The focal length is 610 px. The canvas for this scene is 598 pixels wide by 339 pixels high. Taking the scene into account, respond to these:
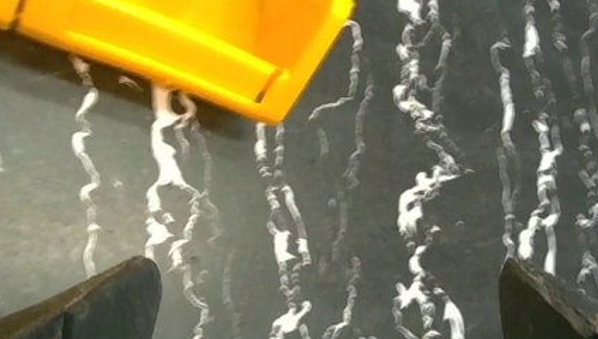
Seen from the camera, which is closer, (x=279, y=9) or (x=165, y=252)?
(x=165, y=252)

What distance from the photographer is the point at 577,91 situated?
0.485 metres

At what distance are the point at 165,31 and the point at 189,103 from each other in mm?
54

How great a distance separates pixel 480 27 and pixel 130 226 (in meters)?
0.289

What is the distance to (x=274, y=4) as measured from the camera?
32.9 centimetres

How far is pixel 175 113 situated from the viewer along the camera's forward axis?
310 millimetres

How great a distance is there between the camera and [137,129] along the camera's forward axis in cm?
29.9

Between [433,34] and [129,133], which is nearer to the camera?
[129,133]

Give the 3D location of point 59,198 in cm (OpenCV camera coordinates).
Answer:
(-10.3, 1.3, 27.5)

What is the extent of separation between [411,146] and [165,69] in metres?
0.170

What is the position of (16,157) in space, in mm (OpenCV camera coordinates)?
(-119, -5, 270)

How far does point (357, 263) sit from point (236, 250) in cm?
7.4

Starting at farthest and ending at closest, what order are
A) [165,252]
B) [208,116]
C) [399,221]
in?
[399,221] → [208,116] → [165,252]

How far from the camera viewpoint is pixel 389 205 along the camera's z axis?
0.364 metres

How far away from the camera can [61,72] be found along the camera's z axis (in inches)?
11.29

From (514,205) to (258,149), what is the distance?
198mm

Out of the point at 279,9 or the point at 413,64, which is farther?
the point at 413,64

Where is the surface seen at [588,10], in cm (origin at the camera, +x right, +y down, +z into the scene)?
(25.4, -13.9, 51.8)

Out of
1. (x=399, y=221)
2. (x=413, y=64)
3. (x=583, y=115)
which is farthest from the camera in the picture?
(x=583, y=115)

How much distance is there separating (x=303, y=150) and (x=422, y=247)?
9.8 cm

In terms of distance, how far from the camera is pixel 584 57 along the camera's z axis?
50.0 centimetres

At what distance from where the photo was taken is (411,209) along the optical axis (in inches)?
14.65

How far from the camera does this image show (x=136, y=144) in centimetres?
29.6
